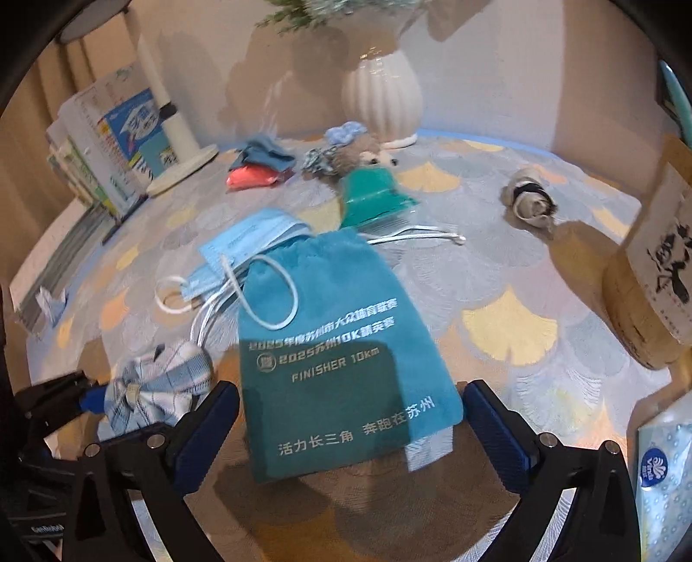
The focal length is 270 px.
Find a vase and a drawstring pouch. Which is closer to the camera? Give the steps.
Vase: pixel (383, 95), depth ≈ 20.0 cm
Drawstring pouch: pixel (333, 346), depth ≈ 12.8 cm
Compare the depths: 12.8 < 20.0
Closer to the camera: drawstring pouch
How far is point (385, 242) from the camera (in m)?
0.17
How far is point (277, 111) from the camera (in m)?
0.33
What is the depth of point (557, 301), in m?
0.12
